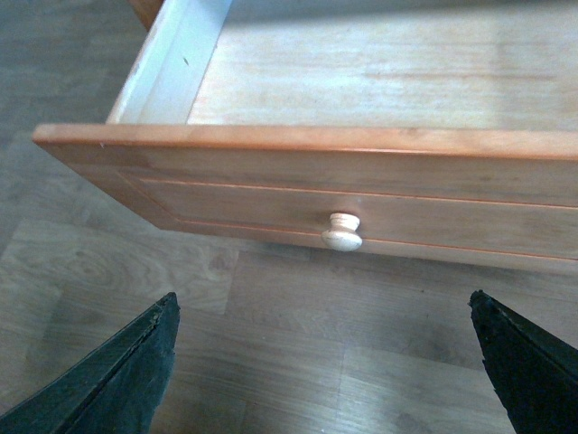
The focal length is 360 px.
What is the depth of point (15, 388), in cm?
63.2
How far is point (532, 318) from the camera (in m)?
0.48
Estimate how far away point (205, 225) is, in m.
0.30
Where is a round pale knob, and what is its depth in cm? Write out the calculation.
Pixel: (341, 239)
Opposite edges: (341, 213), (341, 250)
Size in pixels = 250 - 213 = 37 px
Actual size ≈ 2.2 cm
Distance = focal length · actual size / size in pixels = 360 · 2.2 / 37 = 21.4 cm
